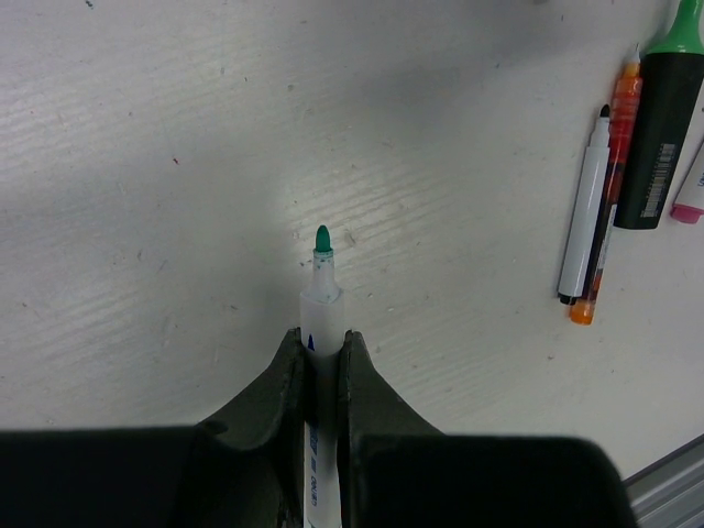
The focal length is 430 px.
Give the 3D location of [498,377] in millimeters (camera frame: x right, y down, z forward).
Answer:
(68, 53, 207)

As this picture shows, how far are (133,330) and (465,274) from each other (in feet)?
0.428

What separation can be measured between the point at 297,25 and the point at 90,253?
0.099m

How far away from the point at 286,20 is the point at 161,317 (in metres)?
0.108

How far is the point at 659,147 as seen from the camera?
18.2 centimetres

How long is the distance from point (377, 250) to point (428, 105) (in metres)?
0.057

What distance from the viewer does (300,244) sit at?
15.8cm

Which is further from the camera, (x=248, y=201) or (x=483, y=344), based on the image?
(x=483, y=344)

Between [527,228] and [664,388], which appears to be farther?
[664,388]

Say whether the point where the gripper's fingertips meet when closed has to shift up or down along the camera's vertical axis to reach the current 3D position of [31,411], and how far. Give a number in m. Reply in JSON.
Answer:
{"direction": "down", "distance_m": 0.025}

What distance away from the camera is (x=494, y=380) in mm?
206

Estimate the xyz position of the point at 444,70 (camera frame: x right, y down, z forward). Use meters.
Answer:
(0.032, -0.072, 0.157)

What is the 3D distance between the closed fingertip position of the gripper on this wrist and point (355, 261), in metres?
0.033

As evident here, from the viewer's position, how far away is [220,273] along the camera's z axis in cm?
15.1

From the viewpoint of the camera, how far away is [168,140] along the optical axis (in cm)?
13.5

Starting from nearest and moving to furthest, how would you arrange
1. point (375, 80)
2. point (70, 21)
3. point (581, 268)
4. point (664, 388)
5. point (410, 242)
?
point (70, 21) < point (375, 80) < point (410, 242) < point (581, 268) < point (664, 388)

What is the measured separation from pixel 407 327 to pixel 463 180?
65 millimetres

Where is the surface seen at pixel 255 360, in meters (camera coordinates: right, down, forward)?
(-0.040, 0.036, 0.165)

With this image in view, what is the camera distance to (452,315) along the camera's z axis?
0.188 metres

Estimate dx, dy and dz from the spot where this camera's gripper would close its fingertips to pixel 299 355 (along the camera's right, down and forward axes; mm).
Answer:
(-8, 0, -30)

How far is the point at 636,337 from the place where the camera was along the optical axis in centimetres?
23.1

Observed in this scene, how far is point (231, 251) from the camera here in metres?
0.150

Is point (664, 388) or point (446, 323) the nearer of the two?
point (446, 323)

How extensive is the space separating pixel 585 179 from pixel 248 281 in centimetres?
15.0

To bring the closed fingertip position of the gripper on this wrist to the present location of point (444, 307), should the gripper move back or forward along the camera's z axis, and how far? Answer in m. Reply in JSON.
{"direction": "forward", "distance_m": 0.037}

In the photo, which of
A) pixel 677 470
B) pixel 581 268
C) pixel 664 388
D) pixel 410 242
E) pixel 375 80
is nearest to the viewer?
pixel 375 80

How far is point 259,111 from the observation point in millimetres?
141
